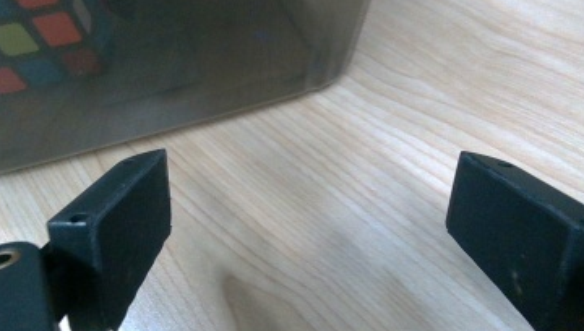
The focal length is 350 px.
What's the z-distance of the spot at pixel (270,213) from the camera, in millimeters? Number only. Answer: 135
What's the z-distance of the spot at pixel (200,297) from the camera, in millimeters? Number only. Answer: 118
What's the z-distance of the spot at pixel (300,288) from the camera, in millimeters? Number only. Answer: 121
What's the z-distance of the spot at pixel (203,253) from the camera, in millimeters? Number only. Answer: 126
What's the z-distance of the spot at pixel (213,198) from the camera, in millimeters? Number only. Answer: 138
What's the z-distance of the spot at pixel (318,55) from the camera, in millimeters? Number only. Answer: 148
